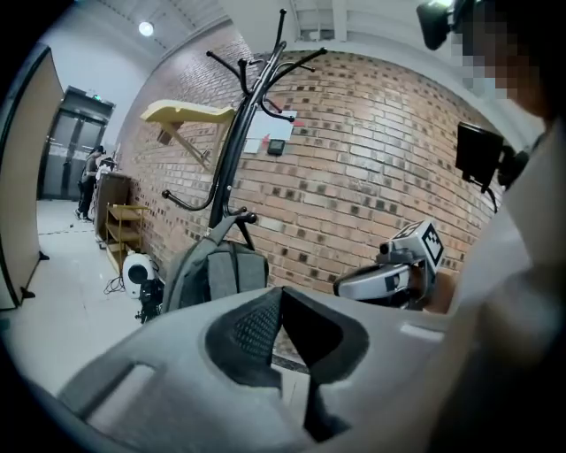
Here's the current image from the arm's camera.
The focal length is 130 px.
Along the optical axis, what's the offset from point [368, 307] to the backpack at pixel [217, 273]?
148 millimeters
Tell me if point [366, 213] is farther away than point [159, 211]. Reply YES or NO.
NO
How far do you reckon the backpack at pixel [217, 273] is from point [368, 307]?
228 millimeters
